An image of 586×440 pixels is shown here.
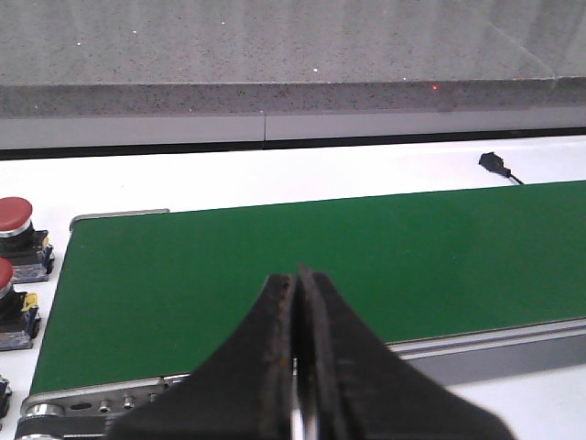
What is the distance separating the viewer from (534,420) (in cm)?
33.6

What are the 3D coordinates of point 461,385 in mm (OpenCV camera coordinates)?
(130, 145, 353)

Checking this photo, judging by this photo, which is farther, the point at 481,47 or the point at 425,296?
the point at 481,47

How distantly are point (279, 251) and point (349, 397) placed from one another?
0.299m

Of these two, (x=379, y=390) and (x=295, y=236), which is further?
(x=295, y=236)

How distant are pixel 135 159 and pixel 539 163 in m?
0.518

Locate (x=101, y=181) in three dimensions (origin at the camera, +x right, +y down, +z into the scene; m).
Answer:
(-0.220, -0.021, 0.516)

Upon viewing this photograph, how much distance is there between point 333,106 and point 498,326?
1.074ft

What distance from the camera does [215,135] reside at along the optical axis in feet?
1.863

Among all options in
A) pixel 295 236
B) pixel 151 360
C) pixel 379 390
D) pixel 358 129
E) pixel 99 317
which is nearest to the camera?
pixel 379 390

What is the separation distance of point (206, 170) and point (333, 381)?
0.491 metres

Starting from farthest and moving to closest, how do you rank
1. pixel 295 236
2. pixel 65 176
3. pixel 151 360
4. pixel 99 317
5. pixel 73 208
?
1. pixel 65 176
2. pixel 73 208
3. pixel 295 236
4. pixel 99 317
5. pixel 151 360

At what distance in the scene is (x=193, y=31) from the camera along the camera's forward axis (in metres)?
0.617

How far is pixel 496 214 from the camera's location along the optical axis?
407 millimetres

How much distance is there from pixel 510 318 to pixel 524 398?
77mm

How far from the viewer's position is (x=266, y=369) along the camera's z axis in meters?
0.070

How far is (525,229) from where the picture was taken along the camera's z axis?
0.393 meters

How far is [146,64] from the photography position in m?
0.533

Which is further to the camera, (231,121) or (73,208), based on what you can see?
(231,121)

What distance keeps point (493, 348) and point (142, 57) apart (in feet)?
1.586

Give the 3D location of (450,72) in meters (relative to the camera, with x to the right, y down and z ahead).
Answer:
(0.195, -0.158, 0.565)

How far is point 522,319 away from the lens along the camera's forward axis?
1.060 feet

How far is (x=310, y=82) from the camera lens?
52.7 centimetres
